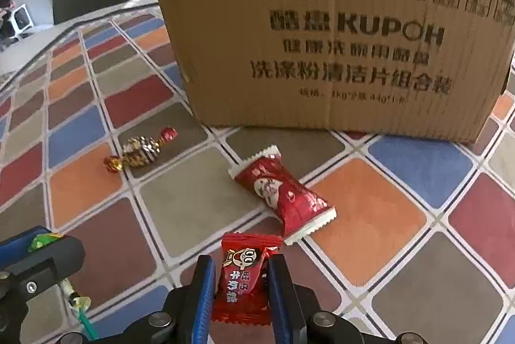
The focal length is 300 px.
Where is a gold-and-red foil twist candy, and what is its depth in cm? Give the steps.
Pixel: (140, 153)
Opposite edges: (137, 136), (146, 166)
Span in the image = √((146 − 137)² + (166 − 136)²) = 31 px
Physical span ≈ 2.3 cm
Depth = focal length × physical span ÷ span in the image = 300 × 2.3 ÷ 31 = 22.3 cm
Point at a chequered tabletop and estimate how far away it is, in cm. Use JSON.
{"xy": [404, 218], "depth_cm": 16.0}
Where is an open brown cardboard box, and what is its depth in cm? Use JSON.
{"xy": [332, 44], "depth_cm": 15.3}
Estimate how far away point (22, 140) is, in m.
0.29
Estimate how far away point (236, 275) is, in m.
0.11
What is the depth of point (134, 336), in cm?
6.9
